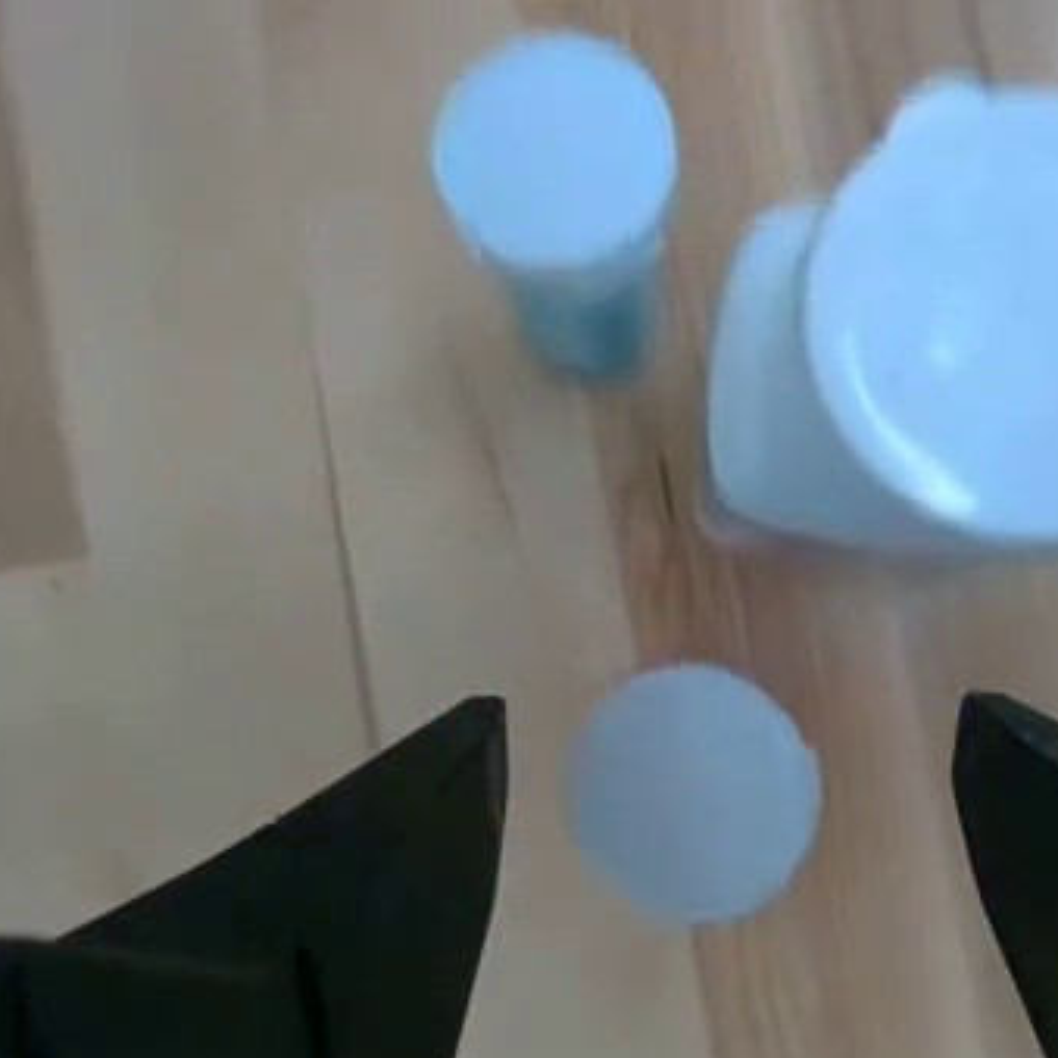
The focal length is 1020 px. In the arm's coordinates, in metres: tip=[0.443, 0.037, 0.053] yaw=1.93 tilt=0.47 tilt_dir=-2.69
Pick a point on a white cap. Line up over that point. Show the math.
White cap: at (697, 794)
Going straight down, the gripper lands at: (747, 740)
Error right in the picture ~ -0.005 m
Error up in the picture ~ -0.005 m
Picture right, in the arm's axes = (cos(yaw), sin(yaw)) = (cos(1.93), sin(1.93)) = (-0.352, 0.936)
Picture up, in the arm's axes = (-sin(yaw), cos(yaw)) = (-0.936, -0.352)
Move = error right * picture right + error up * picture up = -0.005 * (-0.352, 0.936) + (-0.005) * (-0.936, -0.352) = (0.006, -0.003) m
Goal = tip + move = (0.443, 0.037) + (0.006, -0.003) = (0.449, 0.034) m
Length of the move = sqrt(0.006**2 + (-0.003)**2) = 0.007 m
Lined up before the move (within 0.02 m)? 0.007 < 0.02, so yes
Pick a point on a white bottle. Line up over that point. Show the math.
White bottle: at (987, 341)
Going straight down, the gripper lands at: (747, 740)
Error right in the picture ~ 0.018 m
Error up in the picture ~ 0.035 m
Picture right, in the arm's axes = (cos(yaw), sin(yaw)) = (cos(1.93), sin(1.93)) = (-0.352, 0.936)
Picture up, in the arm's axes = (-sin(yaw), cos(yaw)) = (-0.936, -0.352)
Move = error right * picture right + error up * picture up = 0.018 * (-0.352, 0.936) + 0.035 * (-0.936, -0.352) = (-0.039, 0.005) m
Goal = tip + move = (0.443, 0.037) + (-0.039, 0.005) = (0.404, 0.042) m
Length of the move = sqrt((-0.039)**2 + 0.005**2) = 0.039 m
Lined up before the move (within 0.02 m)? 0.039 >= 0.02, so no
